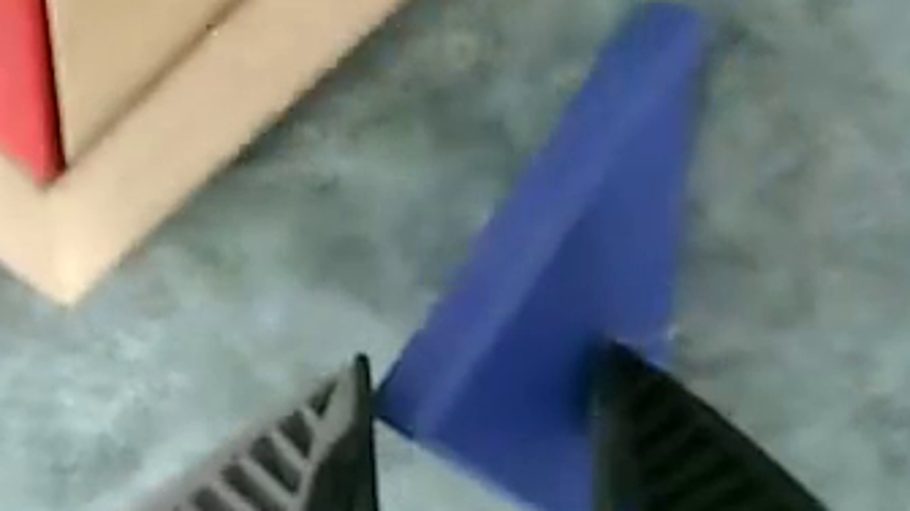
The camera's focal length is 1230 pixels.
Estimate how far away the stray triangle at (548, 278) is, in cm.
12.2
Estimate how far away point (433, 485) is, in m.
0.144
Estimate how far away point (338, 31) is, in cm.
11.2
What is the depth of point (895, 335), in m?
0.136
